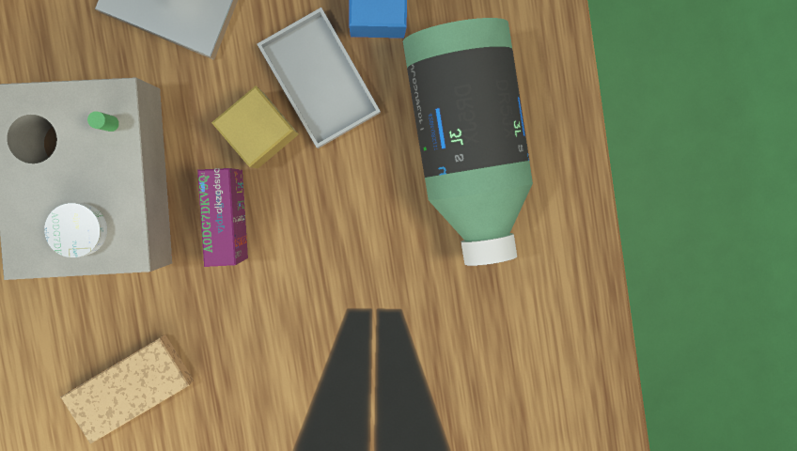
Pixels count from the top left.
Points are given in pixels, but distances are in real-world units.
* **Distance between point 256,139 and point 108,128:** 8cm
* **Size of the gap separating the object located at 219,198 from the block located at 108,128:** 3cm
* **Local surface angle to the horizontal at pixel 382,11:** 0°
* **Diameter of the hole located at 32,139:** 3cm
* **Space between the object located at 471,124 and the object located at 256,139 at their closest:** 7cm
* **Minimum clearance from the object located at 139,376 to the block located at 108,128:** 4cm
